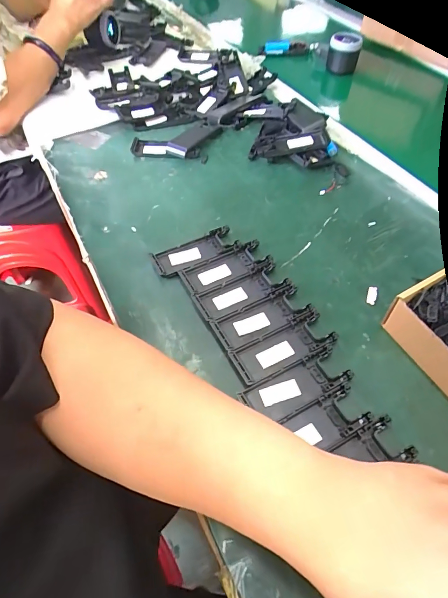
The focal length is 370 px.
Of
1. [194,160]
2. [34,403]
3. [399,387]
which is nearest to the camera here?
[34,403]

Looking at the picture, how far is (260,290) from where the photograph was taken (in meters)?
0.401

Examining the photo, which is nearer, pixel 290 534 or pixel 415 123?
pixel 290 534

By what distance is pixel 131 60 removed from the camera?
673mm

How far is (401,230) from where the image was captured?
0.453m

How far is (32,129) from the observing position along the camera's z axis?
25.88 inches

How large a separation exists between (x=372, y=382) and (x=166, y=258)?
0.847 feet

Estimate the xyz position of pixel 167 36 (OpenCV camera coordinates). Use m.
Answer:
(-0.112, -0.516, 0.729)

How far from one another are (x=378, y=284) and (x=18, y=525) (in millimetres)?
379

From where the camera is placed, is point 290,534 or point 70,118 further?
point 70,118

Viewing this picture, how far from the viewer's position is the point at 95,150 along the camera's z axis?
1.891 ft

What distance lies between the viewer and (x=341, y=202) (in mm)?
481

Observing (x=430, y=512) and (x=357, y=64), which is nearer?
(x=430, y=512)

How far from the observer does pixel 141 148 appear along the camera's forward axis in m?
0.560

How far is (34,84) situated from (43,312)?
61.6 centimetres

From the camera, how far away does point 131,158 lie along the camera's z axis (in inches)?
21.99

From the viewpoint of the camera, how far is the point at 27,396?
0.266m

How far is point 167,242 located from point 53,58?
0.461 metres

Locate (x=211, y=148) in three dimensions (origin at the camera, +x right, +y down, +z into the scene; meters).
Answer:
(-0.019, -0.228, 0.563)

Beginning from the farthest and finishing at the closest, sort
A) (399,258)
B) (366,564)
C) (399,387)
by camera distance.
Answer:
1. (399,258)
2. (399,387)
3. (366,564)

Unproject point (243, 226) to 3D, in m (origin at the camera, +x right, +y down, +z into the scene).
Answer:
(0.024, -0.091, 0.461)

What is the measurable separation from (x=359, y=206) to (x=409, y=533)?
14.94 inches

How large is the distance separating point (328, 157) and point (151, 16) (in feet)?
1.787
